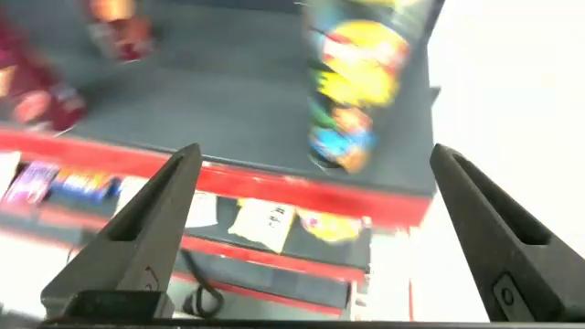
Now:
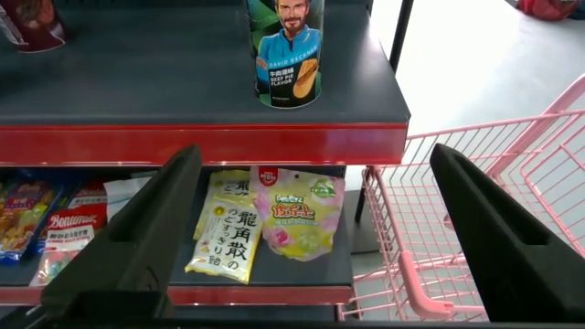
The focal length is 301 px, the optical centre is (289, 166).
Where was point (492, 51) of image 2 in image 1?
out of view
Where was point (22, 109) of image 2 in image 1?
[119, 131]
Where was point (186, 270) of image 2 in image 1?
[229, 232]
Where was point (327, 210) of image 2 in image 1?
hidden
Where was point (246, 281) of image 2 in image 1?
[277, 250]
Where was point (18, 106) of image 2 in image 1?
[116, 127]
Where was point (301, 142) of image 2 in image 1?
[339, 199]
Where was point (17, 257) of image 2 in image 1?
[100, 196]
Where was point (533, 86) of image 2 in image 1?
out of view
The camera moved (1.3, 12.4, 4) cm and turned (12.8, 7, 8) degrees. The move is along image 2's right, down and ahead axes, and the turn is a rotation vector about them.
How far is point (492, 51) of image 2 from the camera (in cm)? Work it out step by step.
Same point in image 1: out of view, so can't triangulate
Depth ≈ 228.6 cm
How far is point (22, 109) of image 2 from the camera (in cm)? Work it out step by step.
Same point in image 1: (119, 131)
Lens distortion: small
With the camera's turn undone = (119, 131) rotated by (-12.8, -7, -8) degrees = (66, 227)
Parallax in y = 227 - 109 = 118 px
Pixels from centre = 227 - 166 = 61 px
Depth = (focal length * move down - pixels from centre * move ahead) / parallax = (301 * 12.4 - 61 * 4) / 118 = (3732.4 - 244) / 118 = 3488.4 / 118 = 29.6 cm
